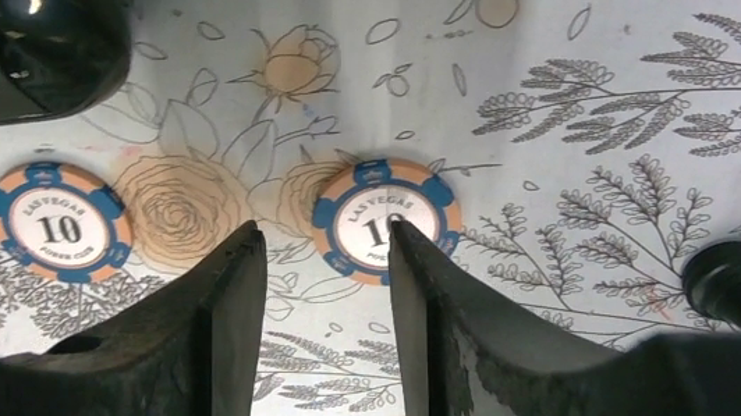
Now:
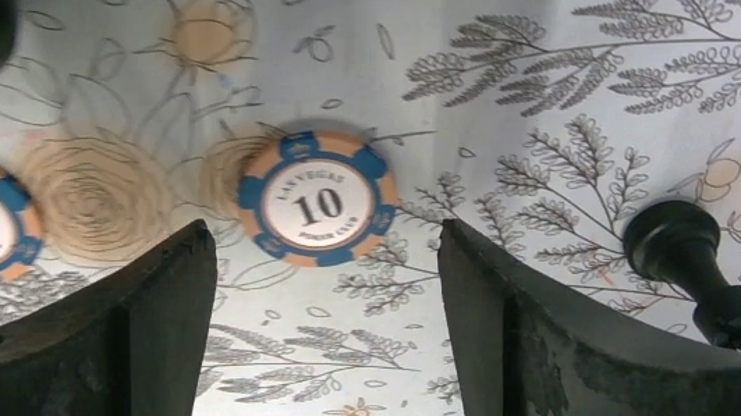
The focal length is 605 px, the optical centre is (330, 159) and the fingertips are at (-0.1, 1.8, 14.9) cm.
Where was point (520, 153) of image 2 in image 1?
[583, 189]
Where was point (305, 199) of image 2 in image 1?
[375, 222]
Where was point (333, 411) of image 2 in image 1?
out of view
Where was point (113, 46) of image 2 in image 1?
[209, 75]
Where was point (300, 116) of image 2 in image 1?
[375, 145]
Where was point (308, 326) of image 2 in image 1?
[368, 340]
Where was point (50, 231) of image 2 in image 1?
[138, 238]
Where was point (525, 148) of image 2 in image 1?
[588, 184]
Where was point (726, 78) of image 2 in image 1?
out of view
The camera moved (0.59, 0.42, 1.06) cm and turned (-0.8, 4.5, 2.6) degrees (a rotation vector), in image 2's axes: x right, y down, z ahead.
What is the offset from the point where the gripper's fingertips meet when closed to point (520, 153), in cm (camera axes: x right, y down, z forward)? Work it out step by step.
In image 1: (583, 189)
Lens distortion: small
Without the rotation = (583, 189) rotated by (0.8, -4.5, -2.6) degrees = (530, 170)
Shift in y = 170 - 153 = 17 px
Pixels from centre = 170 - 159 = 11 px
Depth = (focal length * move down - pixels from centre * move ahead) / shift = (605 * 0.42 - 11 * 1.06) / 17 = (254.1 - 11.66) / 17 = 242.44 / 17 = 14.3 cm
Right of the camera = (x - centre x) * depth / focal length = (520 - 330) * 14.3 / 605 = 4.5 cm
Down from the camera = (y - centre y) * depth / focal length = (153 - 159) * 14.3 / 605 = -0.1 cm
From the fingertips = (right, down, depth) - fingertips = (4.5, -0.1, 14.3) - (-0.1, 1.8, 14.9) = (4.6, -1.9, -0.6) cm
If I closed now, would that point be between the fingertips? maybe
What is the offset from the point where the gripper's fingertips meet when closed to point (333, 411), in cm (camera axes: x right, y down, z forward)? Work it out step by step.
In image 1: out of view, so can't triangulate
Depth by eye ~ 19.8 cm
Right of the camera = (x - centre x) * depth / focal length = (333 - 330) * 19.8 / 605 = 0.1 cm
Down from the camera = (y - centre y) * depth / focal length = (411 - 159) * 19.8 / 605 = 8.2 cm
From the fingertips = (right, down, depth) - fingertips = (0.1, 8.2, 19.8) - (-0.1, 1.8, 14.9) = (0.2, 6.4, 4.9) cm
If I closed now, would that point be between the fingertips? no
